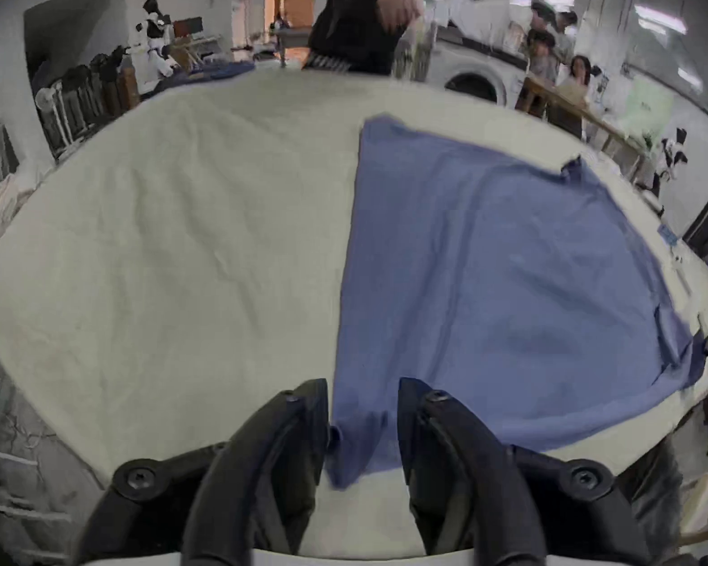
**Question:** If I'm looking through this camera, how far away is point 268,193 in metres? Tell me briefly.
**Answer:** Point 268,193 sits about 0.248 m away.

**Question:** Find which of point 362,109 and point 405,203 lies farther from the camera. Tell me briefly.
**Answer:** Point 362,109 sits farther back.

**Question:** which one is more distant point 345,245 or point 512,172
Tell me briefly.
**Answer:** It's point 512,172.

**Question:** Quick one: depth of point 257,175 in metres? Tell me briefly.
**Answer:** Around 0.264 m.

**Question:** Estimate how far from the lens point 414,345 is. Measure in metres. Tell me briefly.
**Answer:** Roughly 0.180 m from the viewpoint.

